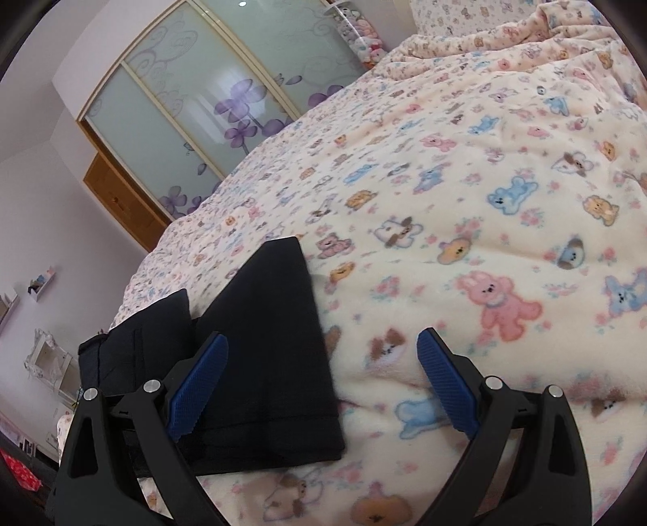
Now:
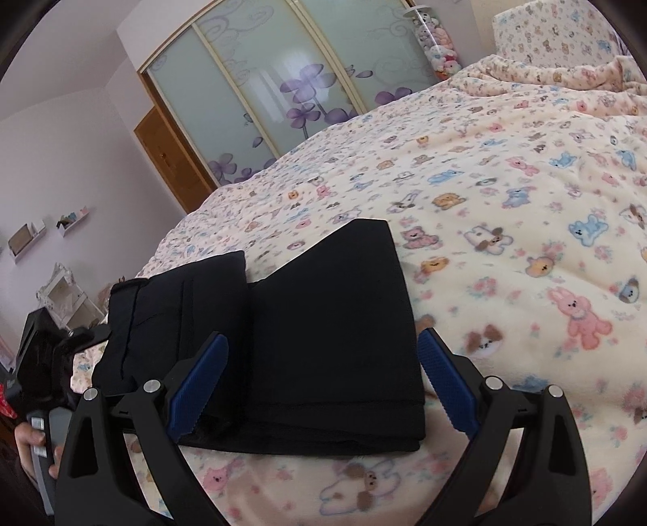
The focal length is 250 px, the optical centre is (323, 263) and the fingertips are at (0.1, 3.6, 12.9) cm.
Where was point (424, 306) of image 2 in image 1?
[332, 318]
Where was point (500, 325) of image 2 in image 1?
[402, 328]
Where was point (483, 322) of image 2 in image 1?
[385, 327]
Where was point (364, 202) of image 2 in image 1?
[287, 217]
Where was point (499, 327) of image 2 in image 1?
[401, 330]
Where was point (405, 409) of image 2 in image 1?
[323, 421]
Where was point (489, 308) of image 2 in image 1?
[391, 310]
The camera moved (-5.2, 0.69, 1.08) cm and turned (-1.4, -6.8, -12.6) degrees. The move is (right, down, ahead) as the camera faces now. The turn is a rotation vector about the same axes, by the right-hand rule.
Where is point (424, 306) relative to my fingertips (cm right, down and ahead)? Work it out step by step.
In image 1: (332, 318)
Lens distortion: too large to triangulate
Depth by eye: about 16.2 cm
Right of the camera: about 7.1 cm
Down from the camera: about 3.0 cm
Offset = (right, down, depth) - fingertips = (7.1, 3.0, 16.2) - (0.1, 3.6, 12.9) = (7.0, -0.6, 3.3) cm
Between the fingers? no
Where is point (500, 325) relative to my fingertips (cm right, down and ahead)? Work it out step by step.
In image 1: (402, 328)
Lens distortion: too large to triangulate
Depth by eye: about 11.4 cm
Right of the camera: about 10.2 cm
Down from the camera: about 3.6 cm
Offset = (right, down, depth) - fingertips = (10.2, 3.6, 11.4) - (0.1, 3.6, 12.9) = (10.1, 0.0, -1.5) cm
Between the fingers? no
